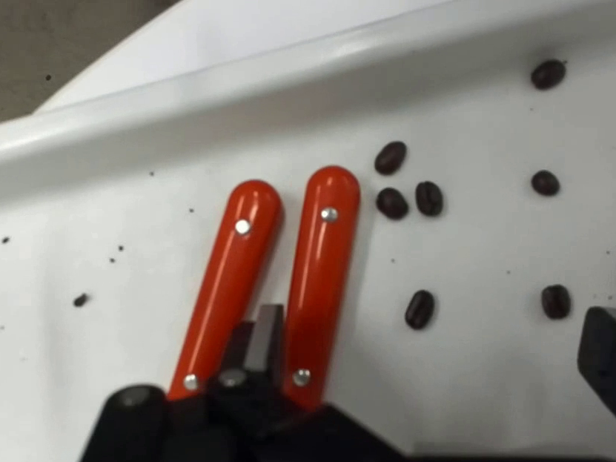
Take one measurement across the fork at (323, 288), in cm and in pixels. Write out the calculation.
Physical size ≈ 1.7 cm
Endpoints: (290, 283), (344, 292)
Size in pixels = √((344 − 290)² + (292 − 283)²) = 55 px
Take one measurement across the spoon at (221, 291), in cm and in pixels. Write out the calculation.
Physical size ≈ 1.6 cm
Endpoints: (201, 285), (250, 301)
Size in pixels = √((250 − 201)² + (301 − 285)²) = 52 px
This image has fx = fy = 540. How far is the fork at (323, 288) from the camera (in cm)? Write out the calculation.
Distance = focal length × physical size / size in pixels = 540 × 1.7 / 55 = 16.7 cm
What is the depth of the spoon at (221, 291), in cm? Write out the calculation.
Distance = focal length × physical size / size in pixels = 540 × 1.6 / 52 = 16.6 cm
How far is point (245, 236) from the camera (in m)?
0.168
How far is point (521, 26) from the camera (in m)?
0.158
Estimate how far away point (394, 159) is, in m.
0.175
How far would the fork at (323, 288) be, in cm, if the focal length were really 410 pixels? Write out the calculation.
Distance = focal length × physical size / size in pixels = 410 × 1.7 / 55 = 12.7 cm
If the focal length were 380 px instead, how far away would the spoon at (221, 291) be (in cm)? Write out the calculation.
Distance = focal length × physical size / size in pixels = 380 × 1.6 / 52 = 11.7 cm
